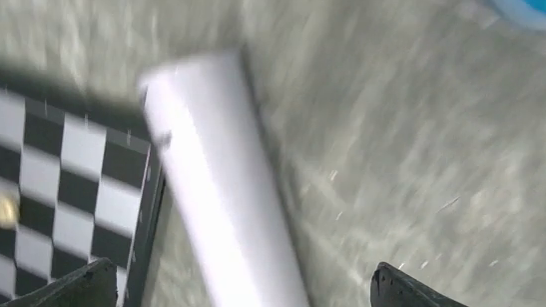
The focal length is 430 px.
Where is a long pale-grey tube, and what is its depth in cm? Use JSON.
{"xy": [196, 91], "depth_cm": 24.6}
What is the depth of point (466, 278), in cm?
29.8
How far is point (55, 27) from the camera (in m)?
0.321
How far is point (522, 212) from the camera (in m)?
0.275
